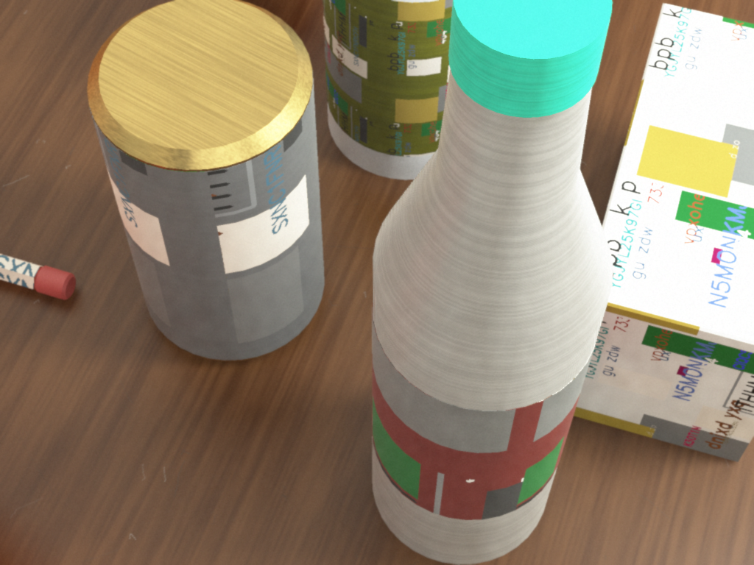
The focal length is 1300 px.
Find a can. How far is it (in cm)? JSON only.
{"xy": [214, 172], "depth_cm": 36.6}
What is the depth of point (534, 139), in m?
0.259
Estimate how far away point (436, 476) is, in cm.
37.0
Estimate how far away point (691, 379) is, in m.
0.409
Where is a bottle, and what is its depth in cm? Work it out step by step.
Position in the image: (490, 285)
Edges: (372, 280), (612, 282)
Apparent size = √((612 − 372)² + (282 − 280)²) = 240 px
Physical size ≈ 5.9 cm
Distance from the camera = focal length × physical size ÷ apparent size = 1300 × 5.9 ÷ 240 = 32.0 cm
